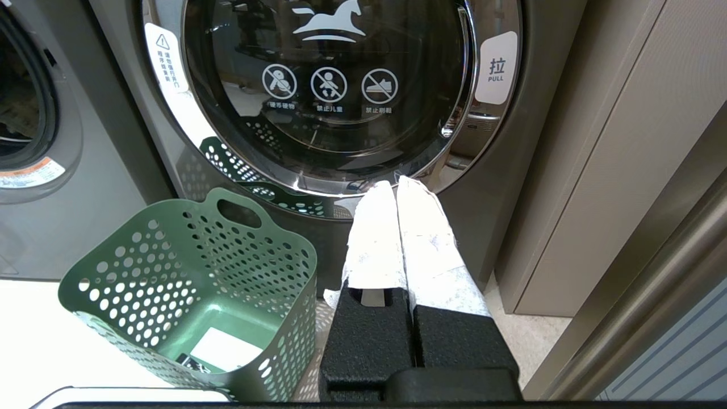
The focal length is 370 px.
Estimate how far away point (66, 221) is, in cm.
80.8
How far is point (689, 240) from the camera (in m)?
0.21
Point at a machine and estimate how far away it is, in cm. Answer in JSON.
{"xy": [311, 98], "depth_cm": 56.1}
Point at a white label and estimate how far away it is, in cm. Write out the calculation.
Position in the image: (498, 50)
Endpoints: (492, 103), (501, 35)
Size in the image = sqrt((501 - 492)^2 + (103 - 35)^2) = 69 px
True size ≈ 9.2 cm
Distance = focal length * true size / size in the image = 370 * 9.2 / 69 = 49.3 cm
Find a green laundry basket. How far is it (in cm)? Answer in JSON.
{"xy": [193, 287], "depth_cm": 86.2}
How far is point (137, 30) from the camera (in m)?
0.51
